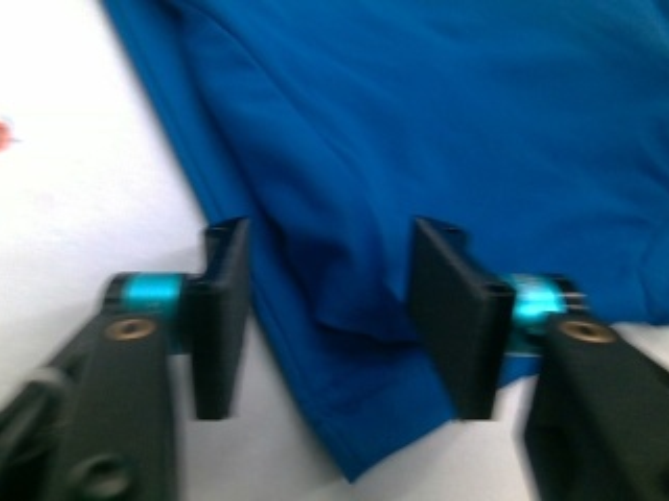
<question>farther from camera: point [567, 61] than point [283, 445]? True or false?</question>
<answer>true</answer>
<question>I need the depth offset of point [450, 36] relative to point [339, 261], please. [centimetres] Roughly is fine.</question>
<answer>approximately 8 cm</answer>
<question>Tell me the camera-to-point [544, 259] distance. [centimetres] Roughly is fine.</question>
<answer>approximately 15 cm</answer>
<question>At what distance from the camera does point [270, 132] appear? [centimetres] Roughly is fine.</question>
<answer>approximately 11 cm</answer>
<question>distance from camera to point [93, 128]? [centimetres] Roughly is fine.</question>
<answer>approximately 12 cm</answer>
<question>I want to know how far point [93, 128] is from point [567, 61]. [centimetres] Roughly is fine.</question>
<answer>approximately 20 cm</answer>
